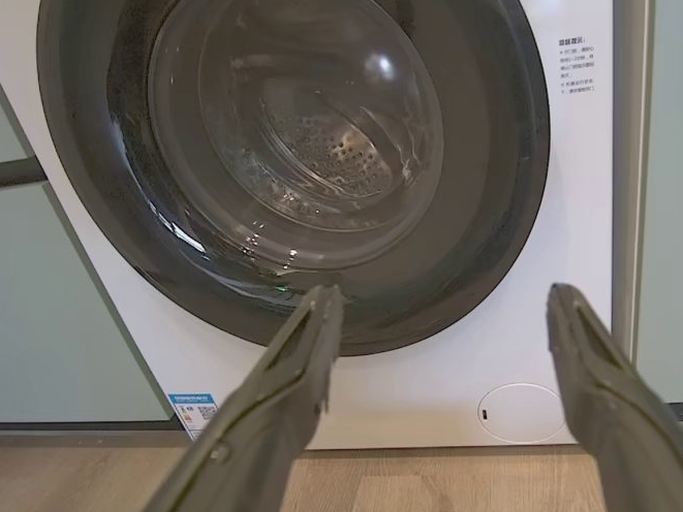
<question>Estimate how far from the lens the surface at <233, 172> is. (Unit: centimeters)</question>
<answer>57.2 cm</answer>
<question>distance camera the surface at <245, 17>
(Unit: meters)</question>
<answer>0.475 m</answer>
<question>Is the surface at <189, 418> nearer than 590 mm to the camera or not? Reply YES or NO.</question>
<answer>NO</answer>
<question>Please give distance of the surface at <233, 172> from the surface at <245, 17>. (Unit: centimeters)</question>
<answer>16.4 cm</answer>
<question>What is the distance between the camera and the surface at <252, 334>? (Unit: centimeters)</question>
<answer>61.8 cm</answer>
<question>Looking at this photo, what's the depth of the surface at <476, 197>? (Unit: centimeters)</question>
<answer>46.5 cm</answer>
